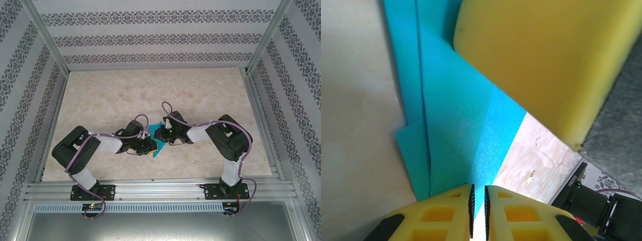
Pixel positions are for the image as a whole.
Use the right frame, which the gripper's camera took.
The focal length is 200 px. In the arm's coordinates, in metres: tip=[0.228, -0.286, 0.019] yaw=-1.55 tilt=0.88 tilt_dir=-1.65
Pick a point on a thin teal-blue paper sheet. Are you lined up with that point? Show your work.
Thin teal-blue paper sheet: pixel (452, 130)
Going straight down, the gripper lands at: (472, 188)
Gap right in the image ≈ -0.008 m
Gap up in the image ≈ 0.038 m
Image right, in the arm's axes = (cos(yaw), sin(yaw)) = (cos(-1.55), sin(-1.55)) = (0.021, -1.000)
Image up, in the arm's axes = (-sin(yaw), cos(yaw)) = (1.000, 0.021)
Move = gap right × image right + gap up × image up = -0.008 × (0.021, -1.000) + 0.038 × (1.000, 0.021) = (0.038, 0.009) m
Goal = tip + move = (0.228, -0.286) + (0.038, 0.009) = (0.266, -0.277) m
Length of the move = √(0.038² + 0.009²) = 0.039 m
Lined up (within 0.02 m)? 0.039 ≥ 0.02, so no
